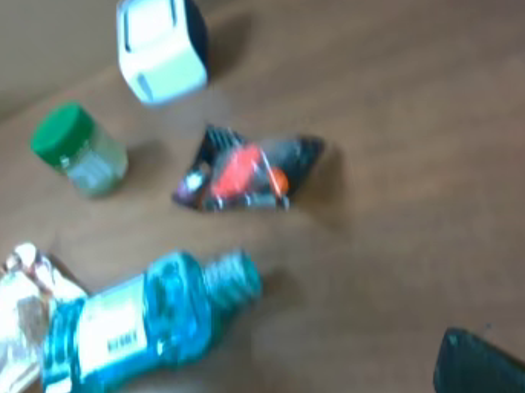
Q: Compute the distance along the gripper's forward axis from the finger tips to the mouthwash bottle.
A: It's 7.2 in.
Q: Operator question: is the mouthwash bottle to the gripper's left in this view?
A: yes
Q: Is the jar at a distance of less than 30 in from the tips of the gripper fingers?
A: yes
